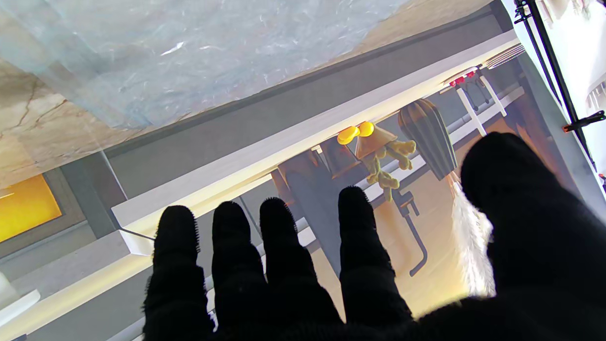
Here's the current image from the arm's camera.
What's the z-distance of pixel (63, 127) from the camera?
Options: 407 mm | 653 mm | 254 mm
254 mm
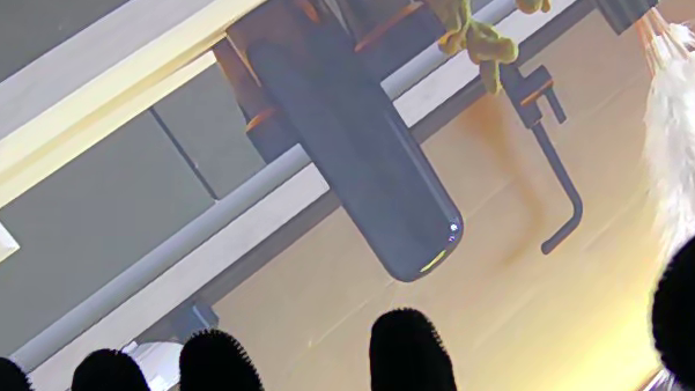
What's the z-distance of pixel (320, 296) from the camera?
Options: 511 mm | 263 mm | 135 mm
511 mm
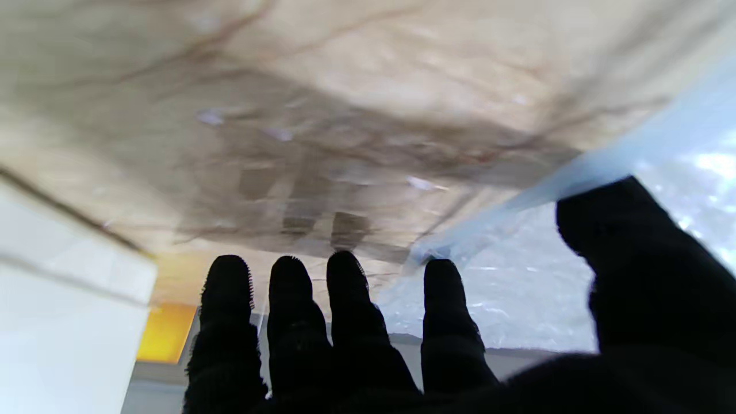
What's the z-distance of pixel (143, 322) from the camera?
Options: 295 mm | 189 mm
189 mm
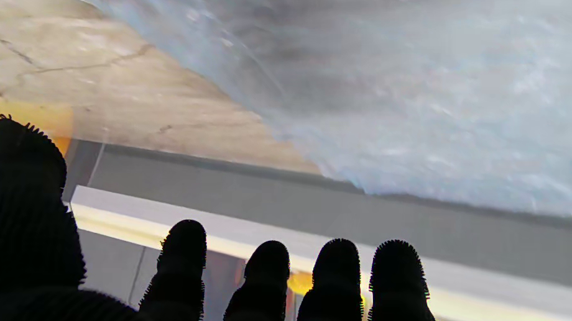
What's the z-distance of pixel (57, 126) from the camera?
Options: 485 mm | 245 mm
485 mm
